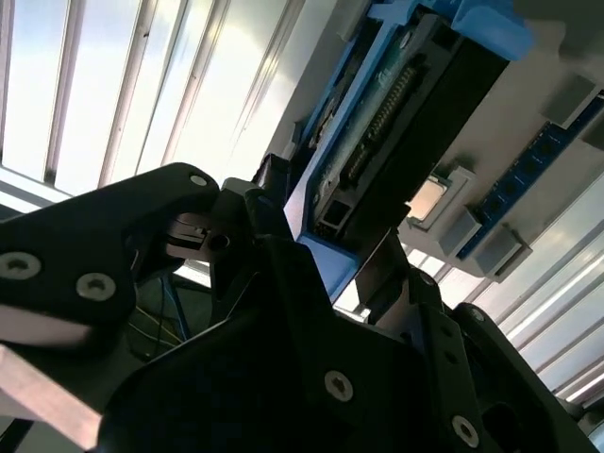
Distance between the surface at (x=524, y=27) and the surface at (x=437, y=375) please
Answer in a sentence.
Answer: My estimate is 78 mm.
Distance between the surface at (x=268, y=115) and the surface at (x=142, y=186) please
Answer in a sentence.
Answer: My estimate is 175 mm.
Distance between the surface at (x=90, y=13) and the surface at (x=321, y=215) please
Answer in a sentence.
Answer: My estimate is 220 mm.
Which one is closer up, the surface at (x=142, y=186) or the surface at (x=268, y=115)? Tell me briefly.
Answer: Going with the surface at (x=142, y=186).
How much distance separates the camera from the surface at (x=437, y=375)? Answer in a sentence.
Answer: It's 79 mm away.
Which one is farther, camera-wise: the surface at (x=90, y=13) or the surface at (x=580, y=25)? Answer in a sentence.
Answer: I think the surface at (x=90, y=13).
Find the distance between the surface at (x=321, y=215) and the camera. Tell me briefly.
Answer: 115 mm.
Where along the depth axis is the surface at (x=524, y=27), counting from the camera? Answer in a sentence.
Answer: The depth is 80 mm.
